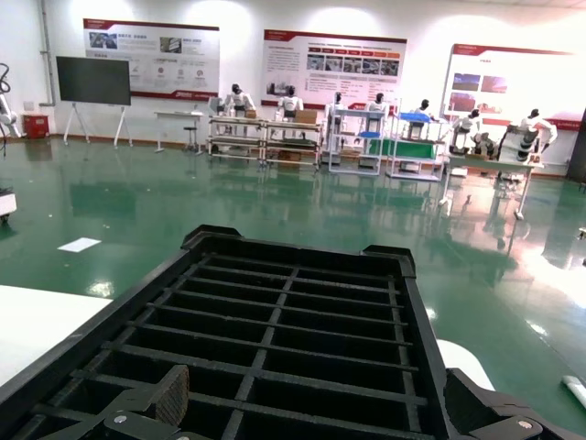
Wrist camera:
**What's the straight distance from the surface at (x=293, y=168) over to the container at (x=293, y=252), in feet? Leave out the unit.**
17.3

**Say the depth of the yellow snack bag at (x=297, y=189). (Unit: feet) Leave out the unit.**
not in this picture

**From where this photo was taken, how far away is the surface at (x=326, y=199), in feet? Leave out the unit.**
13.8

**Of the surface at (x=306, y=17) and the surface at (x=352, y=286), which one is farther from the camera?**
surface at (x=306, y=17)

